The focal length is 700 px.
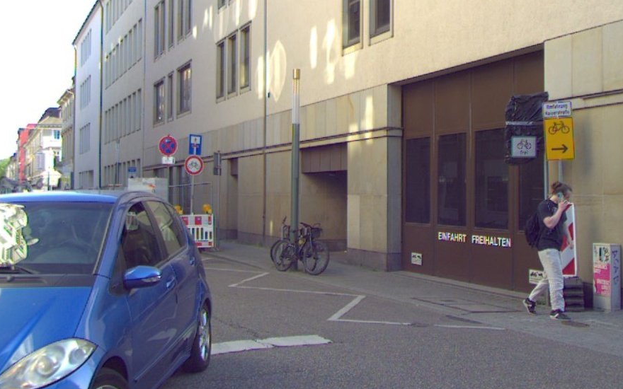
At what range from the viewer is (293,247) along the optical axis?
1570 cm

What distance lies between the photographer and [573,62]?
10.8 meters

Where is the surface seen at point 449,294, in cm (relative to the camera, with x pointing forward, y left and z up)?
(1111, -218, -152)

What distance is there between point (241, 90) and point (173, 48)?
10.00 m

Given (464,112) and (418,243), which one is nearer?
(464,112)

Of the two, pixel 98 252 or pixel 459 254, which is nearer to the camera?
pixel 98 252

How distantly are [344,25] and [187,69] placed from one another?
14.2 meters

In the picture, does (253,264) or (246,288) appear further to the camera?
(253,264)

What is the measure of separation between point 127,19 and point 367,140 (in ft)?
103

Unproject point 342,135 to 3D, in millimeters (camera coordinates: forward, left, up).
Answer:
(17512, -760, 1427)

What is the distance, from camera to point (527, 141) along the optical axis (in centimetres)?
1088

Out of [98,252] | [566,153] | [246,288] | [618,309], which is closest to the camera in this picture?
[98,252]

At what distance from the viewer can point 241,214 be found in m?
24.4

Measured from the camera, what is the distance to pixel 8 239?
200 inches

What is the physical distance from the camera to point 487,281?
13.1 metres

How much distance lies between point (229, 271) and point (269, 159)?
8293 mm

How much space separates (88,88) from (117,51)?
1512 centimetres

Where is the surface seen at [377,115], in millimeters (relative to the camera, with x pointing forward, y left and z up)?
(16077, -1527, 1747)

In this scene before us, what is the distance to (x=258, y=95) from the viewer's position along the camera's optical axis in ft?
74.9

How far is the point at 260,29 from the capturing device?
22647mm

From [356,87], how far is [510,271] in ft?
20.4

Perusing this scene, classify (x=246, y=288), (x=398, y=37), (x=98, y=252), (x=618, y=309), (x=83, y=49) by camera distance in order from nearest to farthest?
(x=98, y=252)
(x=618, y=309)
(x=246, y=288)
(x=398, y=37)
(x=83, y=49)

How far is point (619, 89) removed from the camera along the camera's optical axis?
10.0 m
